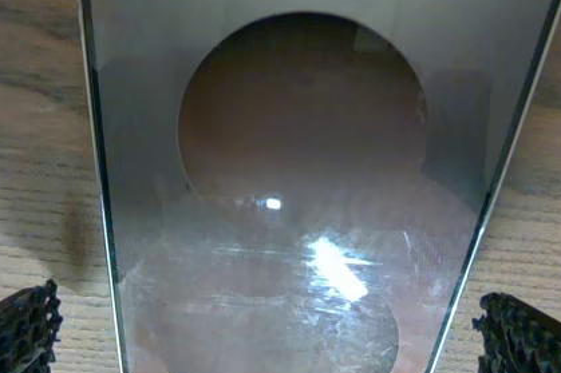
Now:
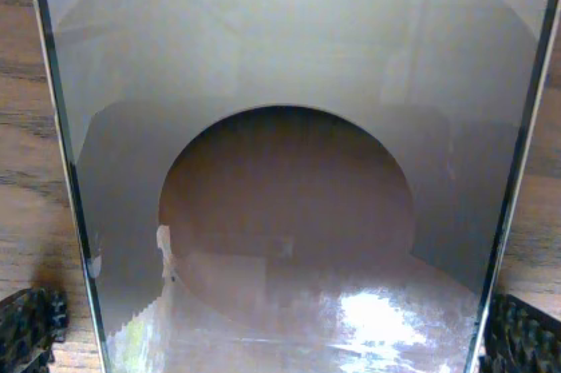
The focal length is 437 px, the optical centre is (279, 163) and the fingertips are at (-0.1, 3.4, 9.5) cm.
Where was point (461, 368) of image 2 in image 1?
[453, 283]
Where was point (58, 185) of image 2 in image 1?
[72, 90]
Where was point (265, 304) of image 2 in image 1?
[276, 214]
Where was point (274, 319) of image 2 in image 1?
[283, 230]
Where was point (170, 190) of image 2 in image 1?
[190, 98]
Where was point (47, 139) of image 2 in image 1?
[63, 41]
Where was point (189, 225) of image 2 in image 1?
[204, 133]
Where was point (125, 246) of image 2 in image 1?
[140, 158]
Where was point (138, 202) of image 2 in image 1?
[158, 111]
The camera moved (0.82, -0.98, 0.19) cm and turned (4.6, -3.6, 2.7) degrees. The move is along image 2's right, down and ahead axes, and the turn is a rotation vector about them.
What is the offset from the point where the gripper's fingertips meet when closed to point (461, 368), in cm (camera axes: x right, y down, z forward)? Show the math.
Match in image 1: (453, 283)
Lens distortion: small
With the camera's turn undone = (453, 283) rotated by (-4.6, 3.6, -2.7) degrees = (497, 316)
Parallax in y = 316 - 368 = -52 px
Pixels from centre = 316 - 163 = 153 px
Depth = (focal length * move down - pixels from centre * move ahead) / parallax = (437 * (-0.98) - 153 * 0.19) / (-52) = (-428.26 - 29.07) / (-52) = -457.33 / (-52) = 8.8 cm
Right of the camera = (x - centre x) * depth / focal length = (461 - 279) * 8.8 / 437 = 3.7 cm
Down from the camera = (y - centre y) * depth / focal length = (368 - 163) * 8.8 / 437 = 4.1 cm
Offset = (right, down, depth) - fingertips = (3.7, 4.1, 8.8) - (-0.1, 3.4, 9.5) = (3.8, 0.7, -0.7) cm
Between the fingers? maybe
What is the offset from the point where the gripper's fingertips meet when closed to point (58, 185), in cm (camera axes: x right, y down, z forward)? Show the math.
Match in image 1: (72, 90)
Lens distortion: small
With the camera's turn undone = (72, 90) rotated by (-4.6, 3.6, -2.7) degrees = (104, 136)
Parallax in y = 136 - 185 = -49 px
Pixels from centre = 136 - 163 = -27 px
Depth = (focal length * move down - pixels from centre * move ahead) / parallax = (437 * (-0.98) - (-27) * 0.19) / (-49) = (-428.26 - (-5.13)) / (-49) = -423.13 / (-49) = 8.6 cm
Right of the camera = (x - centre x) * depth / focal length = (58 - 279) * 8.6 / 437 = -4.3 cm
Down from the camera = (y - centre y) * depth / focal length = (185 - 163) * 8.6 / 437 = 0.4 cm
Offset = (right, down, depth) - fingertips = (-4.3, 0.4, 8.6) - (-0.1, 3.4, 9.5) = (-4.2, -3.0, -0.9) cm
Between the fingers? no
